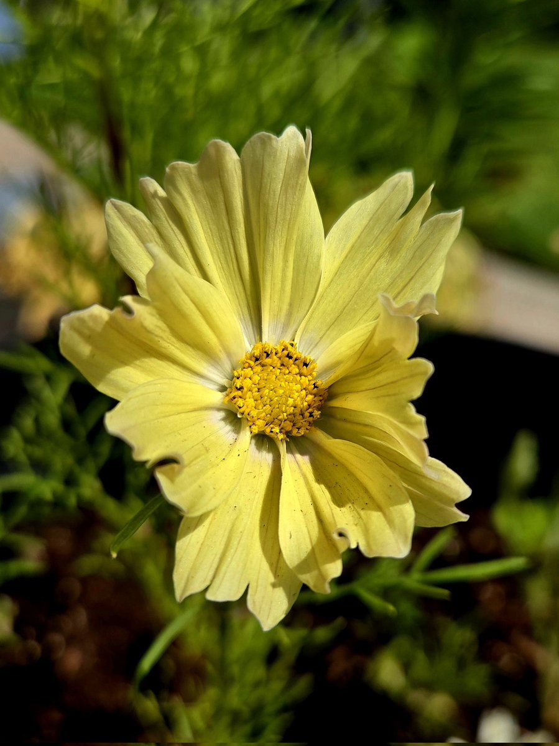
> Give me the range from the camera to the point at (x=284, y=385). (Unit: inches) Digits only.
6.2
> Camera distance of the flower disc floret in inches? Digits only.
6.1
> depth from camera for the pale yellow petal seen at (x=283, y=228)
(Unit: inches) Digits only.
5.9
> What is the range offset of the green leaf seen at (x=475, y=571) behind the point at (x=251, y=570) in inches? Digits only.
1.3
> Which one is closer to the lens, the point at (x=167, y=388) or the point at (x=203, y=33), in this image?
point at (x=167, y=388)
